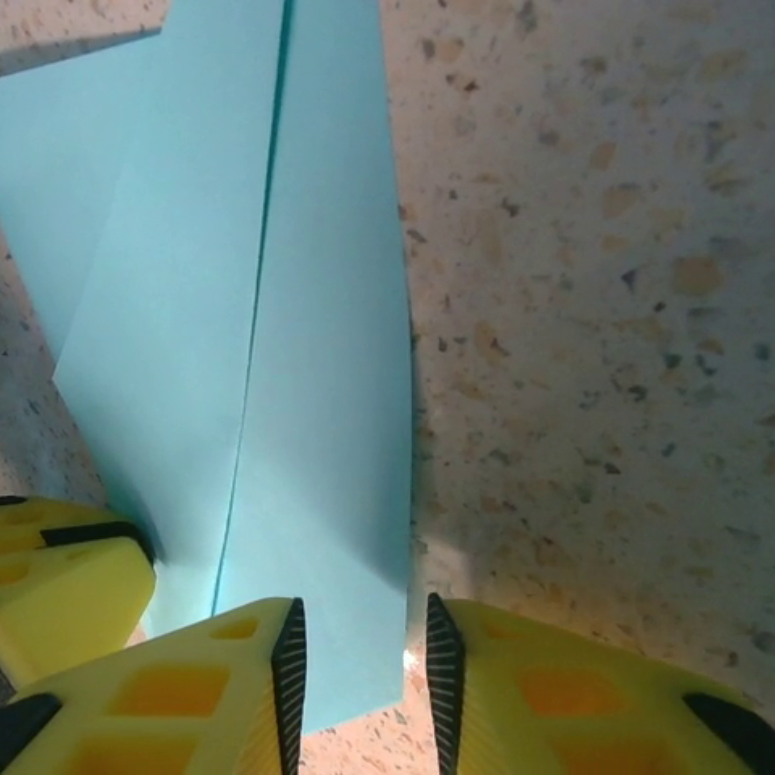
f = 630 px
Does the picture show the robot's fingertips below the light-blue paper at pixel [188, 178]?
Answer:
Yes
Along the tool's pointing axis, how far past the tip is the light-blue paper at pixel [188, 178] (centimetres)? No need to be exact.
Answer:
Roughly 3 cm
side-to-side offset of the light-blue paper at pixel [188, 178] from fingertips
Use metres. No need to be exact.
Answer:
0.03 m to the left
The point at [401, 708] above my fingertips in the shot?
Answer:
No
